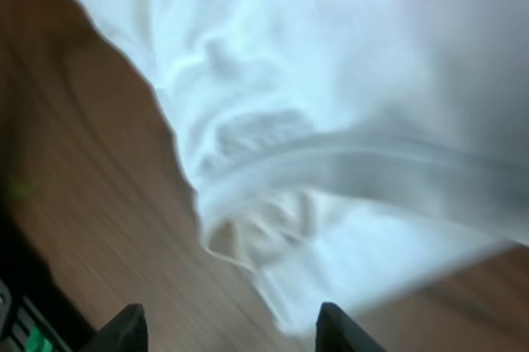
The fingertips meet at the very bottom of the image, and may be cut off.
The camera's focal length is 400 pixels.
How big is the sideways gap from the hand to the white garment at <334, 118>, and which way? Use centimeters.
Close to 4 cm to the right.
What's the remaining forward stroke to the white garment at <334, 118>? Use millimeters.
The white garment at <334, 118>: 96 mm.
